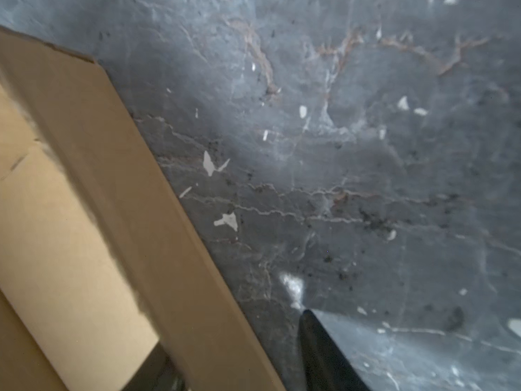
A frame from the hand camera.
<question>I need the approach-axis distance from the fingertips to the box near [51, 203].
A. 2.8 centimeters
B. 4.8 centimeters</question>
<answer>B</answer>
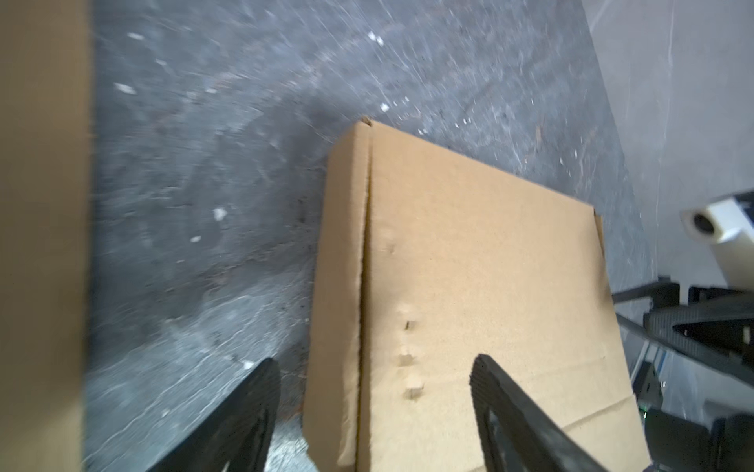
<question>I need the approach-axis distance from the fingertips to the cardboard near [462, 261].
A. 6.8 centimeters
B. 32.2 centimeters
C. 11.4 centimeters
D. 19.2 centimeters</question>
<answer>A</answer>
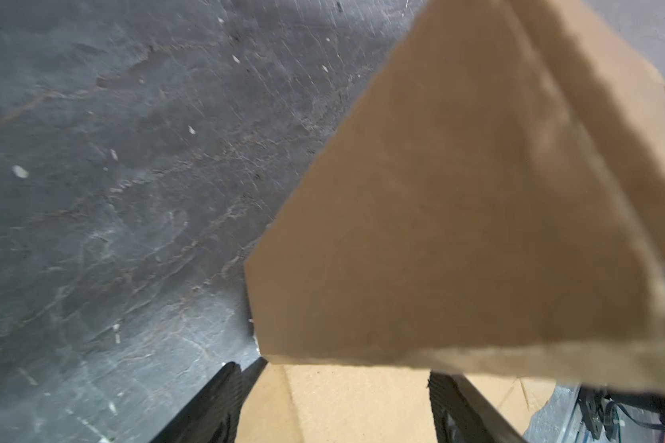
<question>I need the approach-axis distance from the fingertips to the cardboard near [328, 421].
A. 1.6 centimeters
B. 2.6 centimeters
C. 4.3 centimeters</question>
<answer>C</answer>
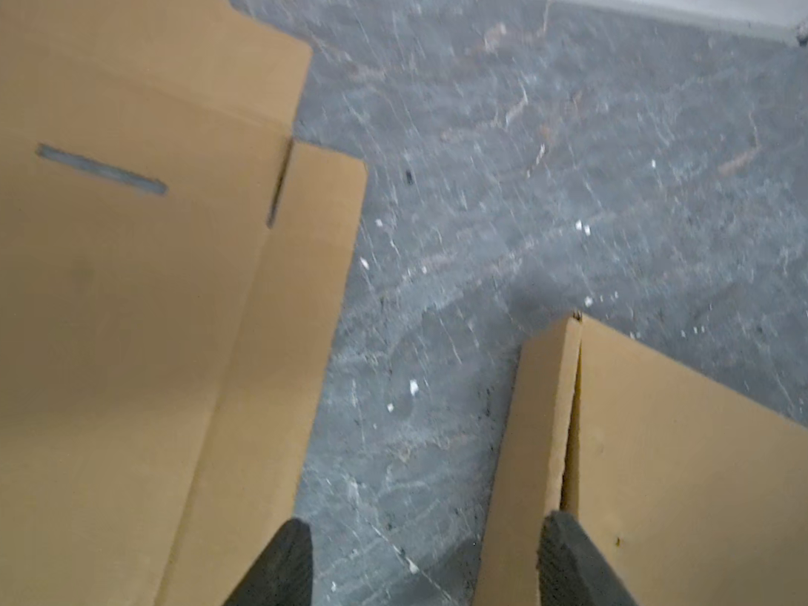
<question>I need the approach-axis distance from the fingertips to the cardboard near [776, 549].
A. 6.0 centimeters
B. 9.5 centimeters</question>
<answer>B</answer>
